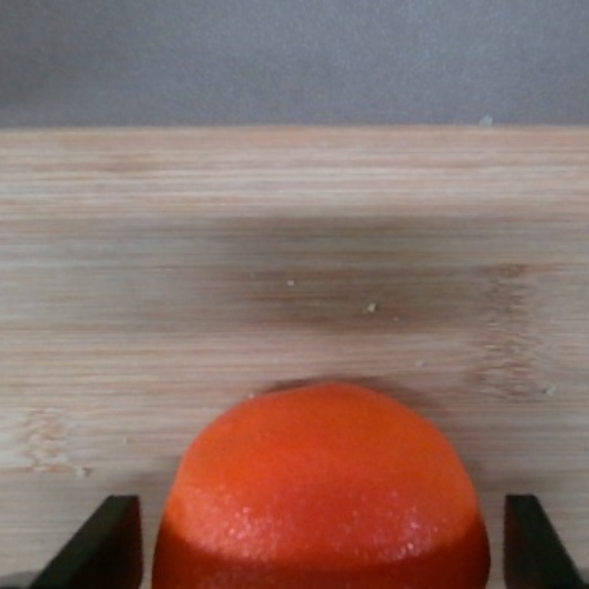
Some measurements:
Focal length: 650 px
compared to the cutting board located at (x=55, y=297), the orange located at (x=322, y=534) is more to the right in this shot.
In this shot, the vertical image direction of the cutting board located at (x=55, y=297) with respect to the orange located at (x=322, y=534) is up.
